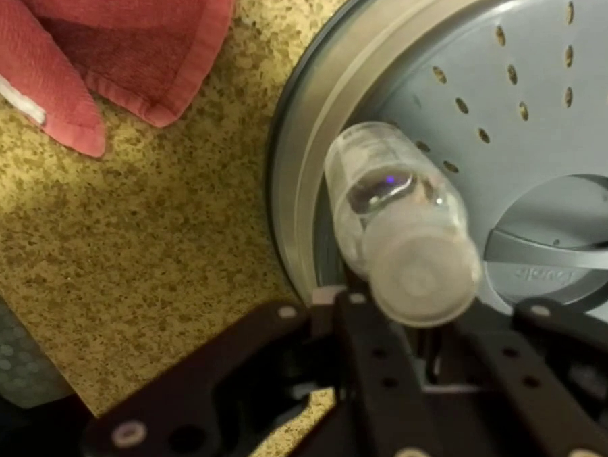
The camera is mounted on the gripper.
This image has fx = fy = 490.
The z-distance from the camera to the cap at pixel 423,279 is 4.4 inches.
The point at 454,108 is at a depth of 7.4 inches.
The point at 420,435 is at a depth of 2.9 inches.
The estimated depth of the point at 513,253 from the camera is 8.2 inches.
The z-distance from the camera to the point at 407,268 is 4.4 inches.
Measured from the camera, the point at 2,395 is 21.9 inches away.
